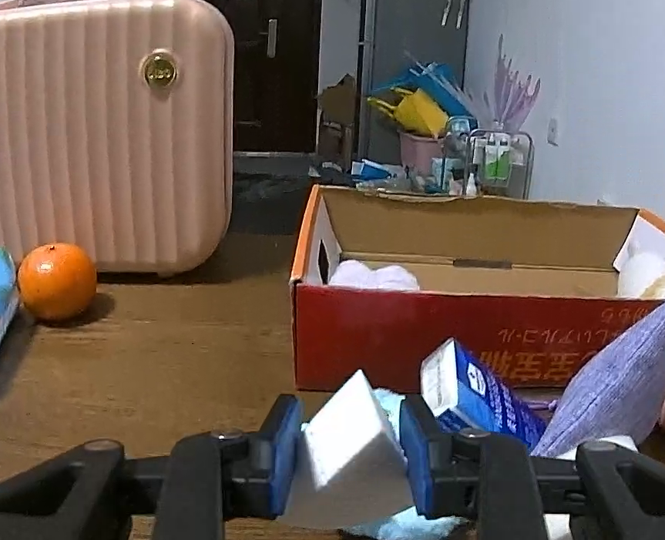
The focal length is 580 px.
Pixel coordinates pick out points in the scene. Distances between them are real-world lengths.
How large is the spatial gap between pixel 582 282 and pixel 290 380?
322 mm

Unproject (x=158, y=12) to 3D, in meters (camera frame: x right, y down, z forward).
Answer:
(-0.134, -0.195, 0.395)

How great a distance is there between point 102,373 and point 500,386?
0.243 meters

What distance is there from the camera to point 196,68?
41.5cm

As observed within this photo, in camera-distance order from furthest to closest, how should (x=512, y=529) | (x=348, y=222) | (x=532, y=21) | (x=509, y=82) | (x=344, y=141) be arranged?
1. (x=344, y=141)
2. (x=509, y=82)
3. (x=532, y=21)
4. (x=348, y=222)
5. (x=512, y=529)

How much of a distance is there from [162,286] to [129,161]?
110 mm

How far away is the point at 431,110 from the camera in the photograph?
2.551 meters

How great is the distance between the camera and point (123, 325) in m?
0.410

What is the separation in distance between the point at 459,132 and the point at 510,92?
0.286m

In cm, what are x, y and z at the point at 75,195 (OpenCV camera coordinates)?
(-21.2, -6.1, 44.2)

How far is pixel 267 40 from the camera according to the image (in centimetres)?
444.8

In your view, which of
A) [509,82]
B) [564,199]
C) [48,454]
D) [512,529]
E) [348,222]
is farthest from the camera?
[509,82]

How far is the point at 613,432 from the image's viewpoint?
8.21 inches

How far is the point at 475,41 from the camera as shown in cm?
272.7

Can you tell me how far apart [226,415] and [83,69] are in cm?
28.8

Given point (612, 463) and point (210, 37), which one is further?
point (210, 37)

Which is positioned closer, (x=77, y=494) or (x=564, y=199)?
(x=77, y=494)

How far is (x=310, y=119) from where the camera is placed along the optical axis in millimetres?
4732

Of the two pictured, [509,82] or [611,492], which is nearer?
[611,492]

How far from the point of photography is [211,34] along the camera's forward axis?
0.411 metres

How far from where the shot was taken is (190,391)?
33.8 centimetres

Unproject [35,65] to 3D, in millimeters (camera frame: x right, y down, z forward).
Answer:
(-238, -162, 397)

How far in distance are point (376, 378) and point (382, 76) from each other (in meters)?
2.790
